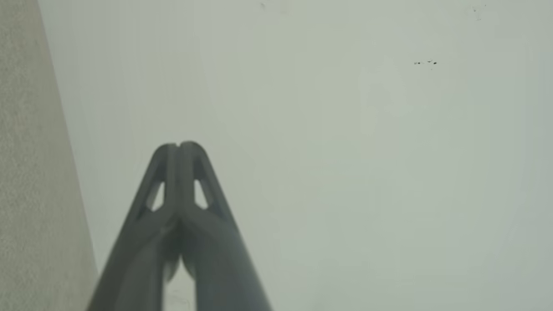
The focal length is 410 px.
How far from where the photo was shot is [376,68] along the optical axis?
0.677m

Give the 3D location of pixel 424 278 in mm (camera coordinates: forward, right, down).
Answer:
(1012, 324, 273)

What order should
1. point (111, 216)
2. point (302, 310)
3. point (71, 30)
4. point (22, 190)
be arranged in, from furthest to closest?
point (302, 310)
point (111, 216)
point (71, 30)
point (22, 190)

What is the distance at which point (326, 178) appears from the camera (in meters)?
0.803

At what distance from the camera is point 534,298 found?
1.087 m

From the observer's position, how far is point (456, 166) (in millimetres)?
824

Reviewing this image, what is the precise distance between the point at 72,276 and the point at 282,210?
468 millimetres

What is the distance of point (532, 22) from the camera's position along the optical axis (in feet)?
2.184

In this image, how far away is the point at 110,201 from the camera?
755mm

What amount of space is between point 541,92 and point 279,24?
456 mm

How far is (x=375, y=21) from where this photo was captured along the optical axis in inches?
24.74

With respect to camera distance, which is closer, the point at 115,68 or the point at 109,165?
the point at 115,68

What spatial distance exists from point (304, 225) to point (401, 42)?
0.402 m

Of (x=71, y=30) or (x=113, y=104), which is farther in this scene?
(x=113, y=104)

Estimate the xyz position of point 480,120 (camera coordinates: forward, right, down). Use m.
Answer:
(0.766, 0.342, -0.062)

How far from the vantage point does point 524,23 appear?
2.184ft

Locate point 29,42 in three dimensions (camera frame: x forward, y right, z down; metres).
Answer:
(0.322, -0.215, -0.100)

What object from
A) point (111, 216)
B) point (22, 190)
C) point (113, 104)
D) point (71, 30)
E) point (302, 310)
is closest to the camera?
point (22, 190)

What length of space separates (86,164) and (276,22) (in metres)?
0.410

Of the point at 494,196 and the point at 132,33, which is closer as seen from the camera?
the point at 132,33

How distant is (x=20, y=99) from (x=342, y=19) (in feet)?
1.533

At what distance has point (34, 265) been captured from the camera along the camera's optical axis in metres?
0.319

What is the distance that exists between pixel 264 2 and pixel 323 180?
36.0 centimetres
